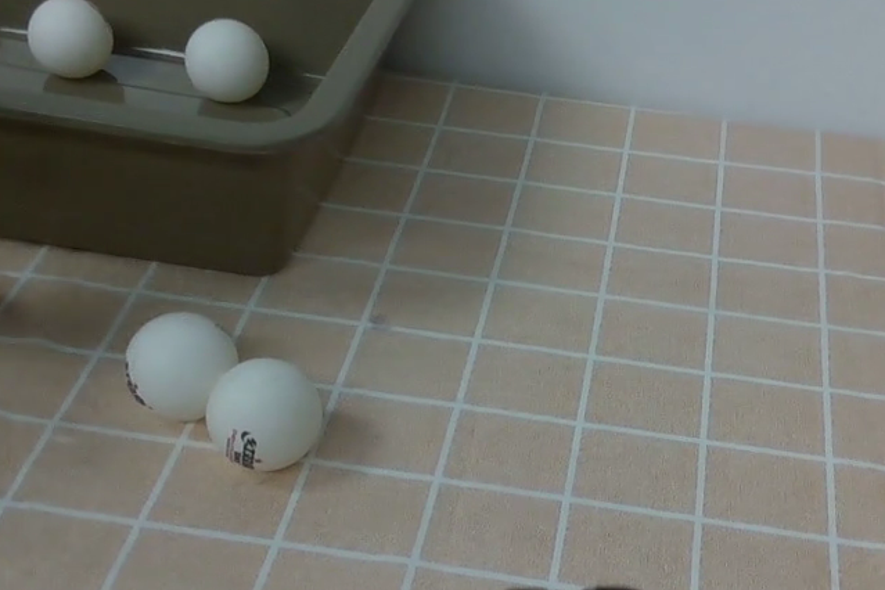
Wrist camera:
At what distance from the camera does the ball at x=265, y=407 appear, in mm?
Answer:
It's about 435 millimetres away.
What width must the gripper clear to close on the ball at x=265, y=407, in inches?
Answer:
About 1.5 inches, judging by the image.
